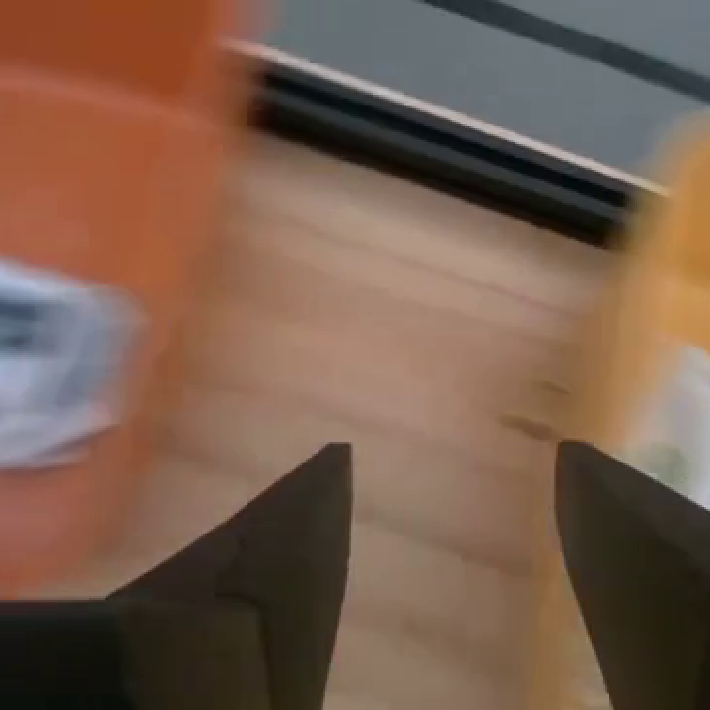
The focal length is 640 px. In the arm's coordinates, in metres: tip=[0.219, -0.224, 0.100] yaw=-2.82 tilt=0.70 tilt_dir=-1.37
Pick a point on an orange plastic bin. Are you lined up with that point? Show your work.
Orange plastic bin: pixel (30, 168)
Going straight down, the gripper lands at: (396, 520)
Error right in the picture ≈ -0.136 m
Error up in the picture ≈ 0.123 m
Picture right, in the arm's axes = (cos(yaw), sin(yaw)) = (cos(-2.82), sin(-2.82)) = (-0.949, -0.316)
Picture up, in the arm's axes = (-sin(yaw), cos(yaw)) = (0.316, -0.949)
Move = error right × picture right + error up × picture up = -0.136 × (-0.949, -0.316) + 0.123 × (0.316, -0.949) = (0.168, -0.074) m
New position = tip + move = (0.219, -0.224) + (0.168, -0.074) = (0.387, -0.298) m
Length of the move = √(0.168² + (-0.074)²) = 0.184 m
Lined up (within 0.02 m)? 0.184 ≥ 0.02, so no
